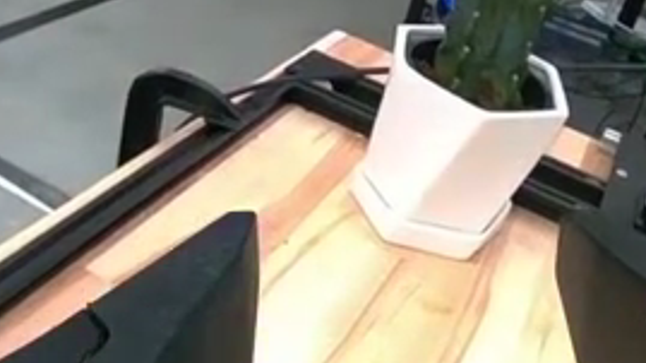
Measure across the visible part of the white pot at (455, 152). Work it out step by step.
Real span ≈ 11.9 cm
Edge pixels: (376, 123), (531, 167)
Span in the image = √((531 - 376)² + (167 - 123)²) = 161 px
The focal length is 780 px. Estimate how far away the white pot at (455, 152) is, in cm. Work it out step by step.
Depth = focal length × real span / span in the image = 780 × 11.9 / 161 = 57.7 cm
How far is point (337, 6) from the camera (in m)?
3.266
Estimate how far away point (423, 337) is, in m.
0.524
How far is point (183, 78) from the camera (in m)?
0.651
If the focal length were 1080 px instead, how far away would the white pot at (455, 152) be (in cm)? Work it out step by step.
Depth = focal length × real span / span in the image = 1080 × 11.9 / 161 = 79.8 cm
